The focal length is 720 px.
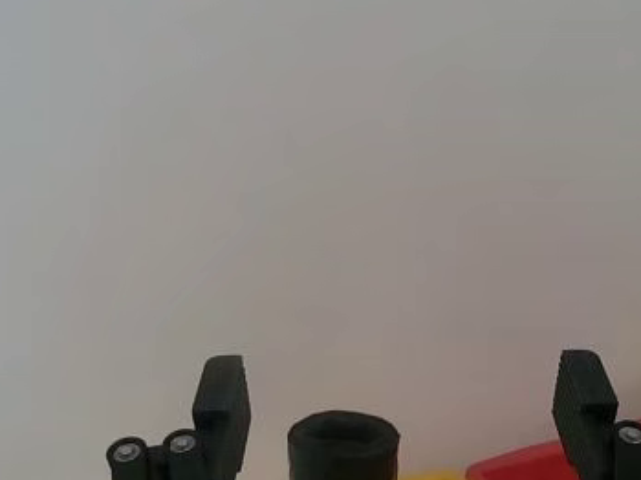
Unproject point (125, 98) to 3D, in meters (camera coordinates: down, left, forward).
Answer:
(-0.080, 0.111, 0.433)

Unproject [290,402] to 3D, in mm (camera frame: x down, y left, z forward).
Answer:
(110, 20, 482)

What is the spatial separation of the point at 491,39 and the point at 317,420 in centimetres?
28.1

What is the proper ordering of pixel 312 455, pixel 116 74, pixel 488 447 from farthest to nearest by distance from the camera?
pixel 488 447 > pixel 116 74 > pixel 312 455

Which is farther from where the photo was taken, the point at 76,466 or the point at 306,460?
the point at 76,466

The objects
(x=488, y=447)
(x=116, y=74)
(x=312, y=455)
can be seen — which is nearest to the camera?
(x=312, y=455)

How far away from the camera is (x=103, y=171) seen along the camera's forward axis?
437 millimetres

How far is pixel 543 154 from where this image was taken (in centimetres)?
50.5

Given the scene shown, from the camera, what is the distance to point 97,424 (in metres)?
0.457

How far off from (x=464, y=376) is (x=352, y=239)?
0.136 metres

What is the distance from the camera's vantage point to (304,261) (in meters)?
0.473

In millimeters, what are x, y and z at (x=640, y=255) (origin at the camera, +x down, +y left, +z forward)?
(11, -249, 545)

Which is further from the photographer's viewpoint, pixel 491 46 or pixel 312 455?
pixel 491 46

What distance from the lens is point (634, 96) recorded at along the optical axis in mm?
514

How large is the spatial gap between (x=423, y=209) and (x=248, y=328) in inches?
5.57

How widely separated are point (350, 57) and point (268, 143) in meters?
0.074

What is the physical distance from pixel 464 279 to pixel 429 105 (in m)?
0.122

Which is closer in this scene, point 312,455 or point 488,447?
point 312,455

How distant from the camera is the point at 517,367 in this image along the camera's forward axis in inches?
20.85

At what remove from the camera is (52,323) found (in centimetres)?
44.1

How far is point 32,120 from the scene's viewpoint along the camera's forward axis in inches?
16.70

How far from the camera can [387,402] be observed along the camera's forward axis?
501 mm

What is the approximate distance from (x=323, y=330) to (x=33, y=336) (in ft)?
0.582
